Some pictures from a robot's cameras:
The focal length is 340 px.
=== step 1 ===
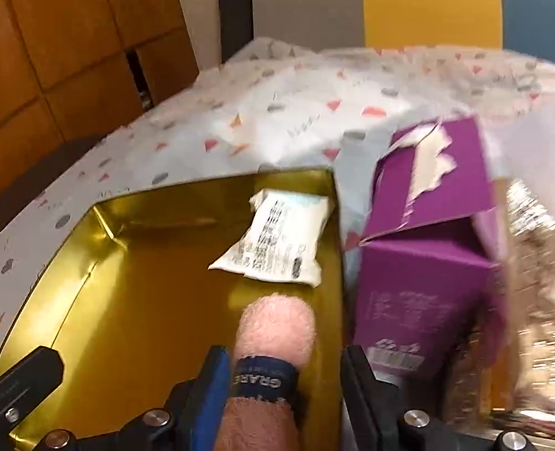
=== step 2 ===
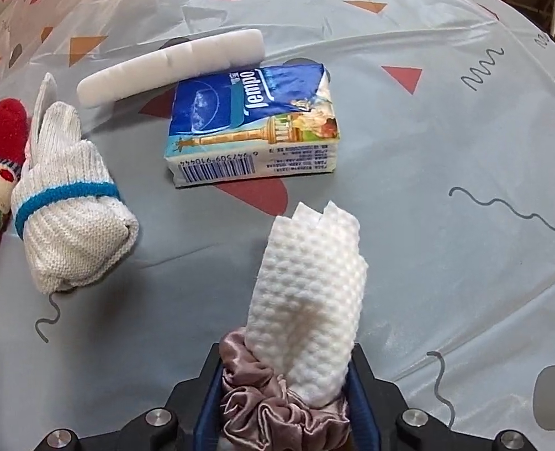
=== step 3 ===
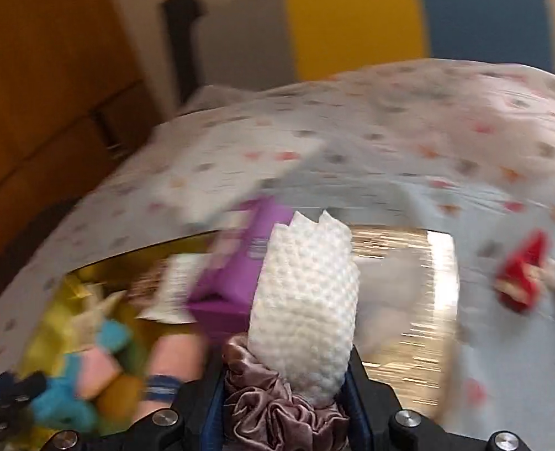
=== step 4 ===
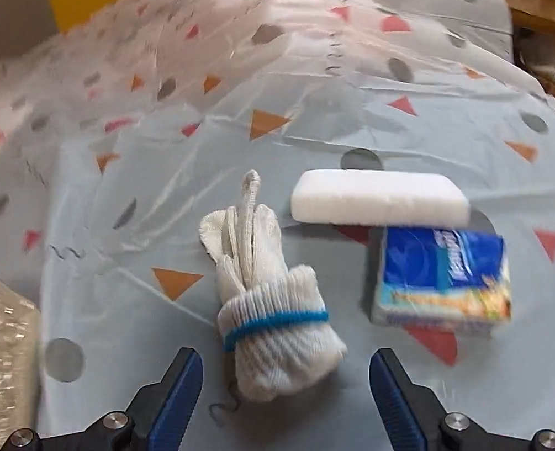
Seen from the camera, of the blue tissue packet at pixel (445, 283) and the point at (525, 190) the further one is the point at (525, 190).
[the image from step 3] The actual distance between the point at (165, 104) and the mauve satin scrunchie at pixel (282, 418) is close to 1718 millimeters.
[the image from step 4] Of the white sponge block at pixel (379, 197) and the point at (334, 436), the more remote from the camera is the white sponge block at pixel (379, 197).
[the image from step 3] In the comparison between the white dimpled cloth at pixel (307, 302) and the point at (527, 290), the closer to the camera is the white dimpled cloth at pixel (307, 302).
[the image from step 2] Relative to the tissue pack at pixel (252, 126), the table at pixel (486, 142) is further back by 23 millimeters.
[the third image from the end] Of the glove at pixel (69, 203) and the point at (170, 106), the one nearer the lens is the glove at pixel (69, 203).
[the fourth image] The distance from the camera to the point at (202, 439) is 150 millimeters.
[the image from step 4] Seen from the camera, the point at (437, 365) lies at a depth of 156 millimeters.
